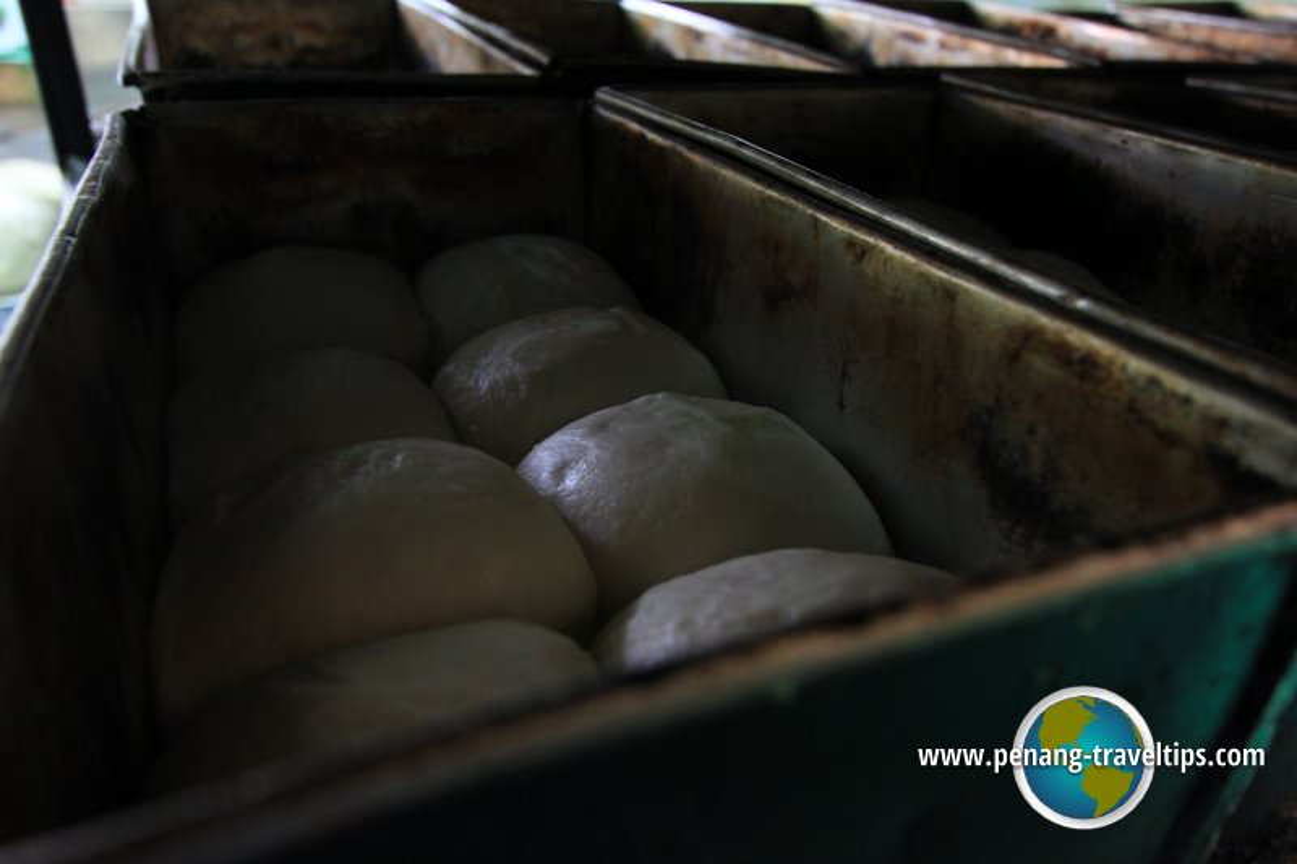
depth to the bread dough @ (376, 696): 30.5 cm
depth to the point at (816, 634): 21.3 cm
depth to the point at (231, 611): 34.6 cm
